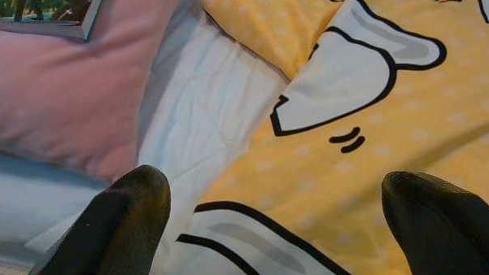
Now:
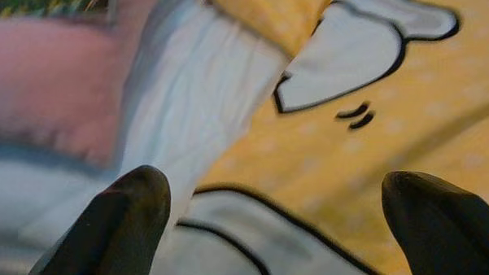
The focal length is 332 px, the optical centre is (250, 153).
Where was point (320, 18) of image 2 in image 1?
[316, 44]
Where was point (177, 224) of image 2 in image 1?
[179, 240]
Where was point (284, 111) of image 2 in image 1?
[280, 132]
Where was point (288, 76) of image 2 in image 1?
[285, 99]
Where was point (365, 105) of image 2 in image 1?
[357, 129]
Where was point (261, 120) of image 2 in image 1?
[259, 141]
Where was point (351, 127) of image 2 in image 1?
[343, 150]
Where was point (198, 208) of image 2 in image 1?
[198, 224]
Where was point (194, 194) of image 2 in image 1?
[196, 211]
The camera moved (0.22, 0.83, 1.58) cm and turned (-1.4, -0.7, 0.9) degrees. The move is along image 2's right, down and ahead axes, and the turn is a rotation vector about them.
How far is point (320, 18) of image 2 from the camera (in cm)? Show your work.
Same point in image 1: (316, 44)
Lens distortion: small
Without the rotation = (316, 44) rotated by (1.4, 0.7, -0.9) degrees = (319, 34)
Disparity in y = 34 - 18 = 16 px
Pixels from centre = 34 - 153 = -119 px
Depth = (focal length * move down - pixels from centre * move ahead) / disparity = (332 * 0.83 - (-119) * 1.58) / 16 = (275.56 - (-188.02)) / 16 = 463.58 / 16 = 29.0 cm
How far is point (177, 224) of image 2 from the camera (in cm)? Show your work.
Same point in image 1: (179, 240)
Lens distortion: small
Without the rotation = (179, 240) rotated by (1.4, 0.7, -0.9) degrees = (185, 232)
Disparity in x = 185 - 177 = 8 px, too small to triangulate
Depth ~ 22.4 cm
